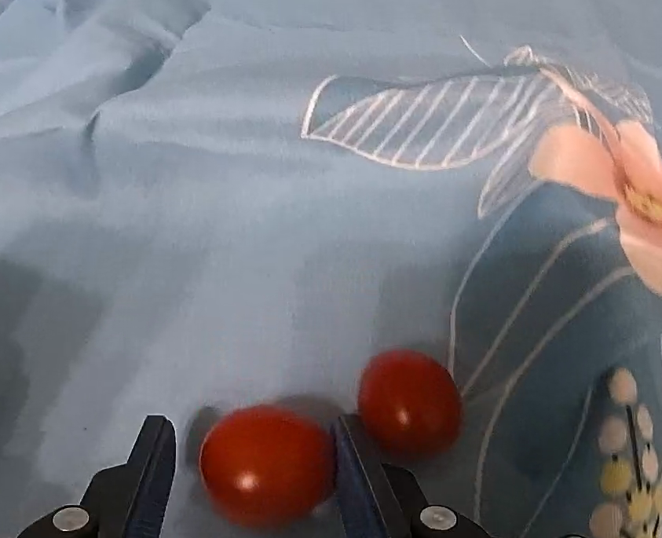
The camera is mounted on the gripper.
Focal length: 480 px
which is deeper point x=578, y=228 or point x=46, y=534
Point x=578, y=228

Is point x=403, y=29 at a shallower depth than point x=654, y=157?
Nope

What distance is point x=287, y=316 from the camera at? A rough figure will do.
14 cm

